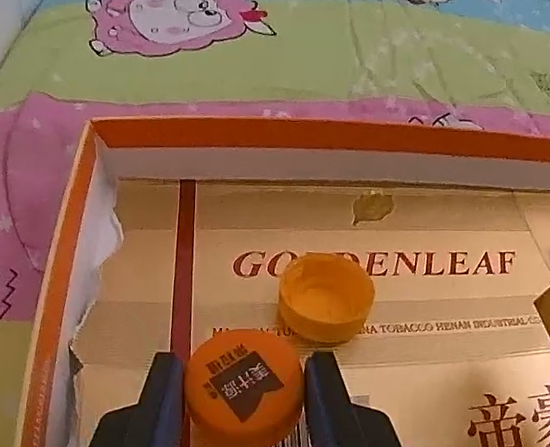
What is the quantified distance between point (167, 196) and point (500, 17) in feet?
1.07

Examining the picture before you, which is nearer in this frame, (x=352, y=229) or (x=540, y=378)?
(x=540, y=378)

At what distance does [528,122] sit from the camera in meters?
0.27

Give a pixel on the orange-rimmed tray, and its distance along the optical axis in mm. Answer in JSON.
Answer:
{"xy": [387, 141], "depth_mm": 200}

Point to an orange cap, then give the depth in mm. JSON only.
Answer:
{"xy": [242, 401], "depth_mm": 115}

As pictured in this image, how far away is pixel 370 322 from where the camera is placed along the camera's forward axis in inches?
6.58

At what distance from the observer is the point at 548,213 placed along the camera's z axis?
0.21m

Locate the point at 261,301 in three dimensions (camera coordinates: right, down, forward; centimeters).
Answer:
(-0.5, 2.6, 16.9)

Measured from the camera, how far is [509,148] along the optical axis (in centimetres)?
20.6

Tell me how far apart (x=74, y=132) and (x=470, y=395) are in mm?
198

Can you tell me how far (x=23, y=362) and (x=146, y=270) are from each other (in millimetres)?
54

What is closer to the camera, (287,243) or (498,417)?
(498,417)

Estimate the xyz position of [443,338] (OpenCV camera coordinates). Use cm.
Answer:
(5.8, 3.9, 16.5)

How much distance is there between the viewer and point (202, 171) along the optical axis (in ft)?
0.66

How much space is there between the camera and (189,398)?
0.11 metres

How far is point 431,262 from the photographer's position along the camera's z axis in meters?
0.19

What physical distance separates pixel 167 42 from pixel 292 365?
229mm

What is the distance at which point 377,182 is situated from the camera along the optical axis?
0.701 ft

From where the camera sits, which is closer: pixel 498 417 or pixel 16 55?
pixel 498 417
